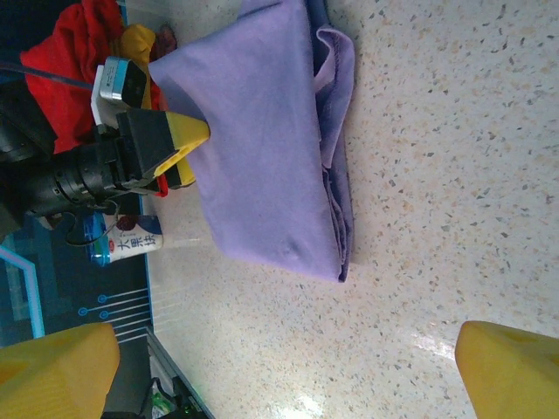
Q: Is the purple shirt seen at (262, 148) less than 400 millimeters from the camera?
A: Yes.
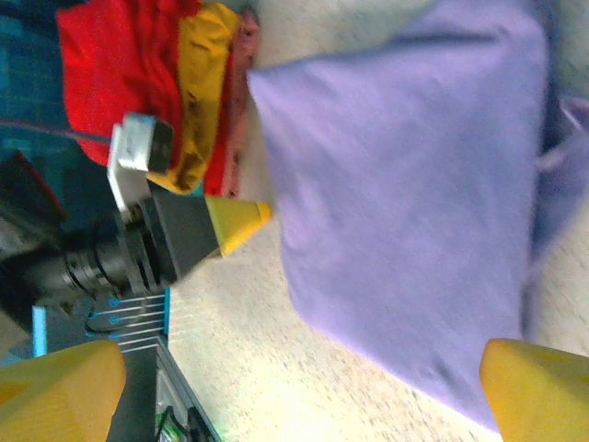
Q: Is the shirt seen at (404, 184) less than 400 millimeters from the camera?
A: Yes.
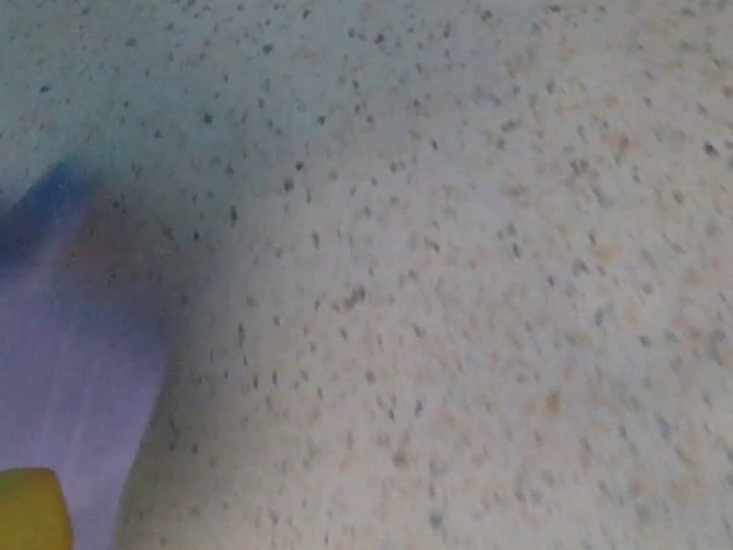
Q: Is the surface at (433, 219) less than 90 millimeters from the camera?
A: No.
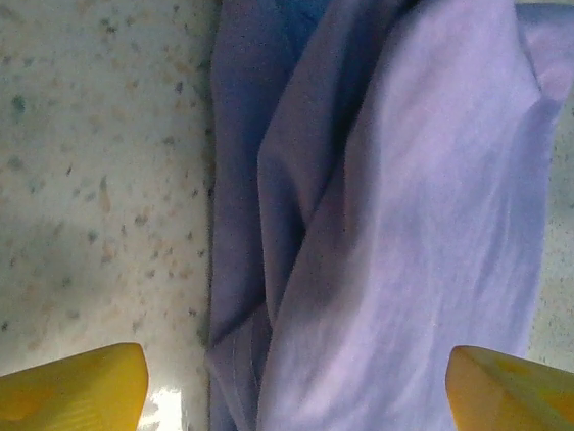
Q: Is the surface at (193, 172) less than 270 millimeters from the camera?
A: Yes.
